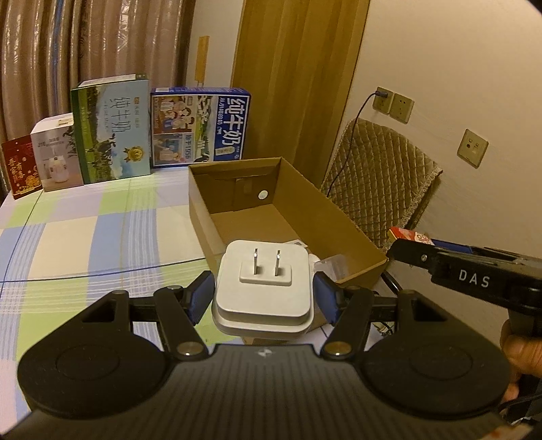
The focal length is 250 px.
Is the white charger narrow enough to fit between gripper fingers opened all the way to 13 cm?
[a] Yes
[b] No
a

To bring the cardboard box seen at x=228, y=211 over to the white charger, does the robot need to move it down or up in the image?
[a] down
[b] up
a

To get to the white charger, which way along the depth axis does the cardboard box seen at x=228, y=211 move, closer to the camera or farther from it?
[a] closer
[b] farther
a

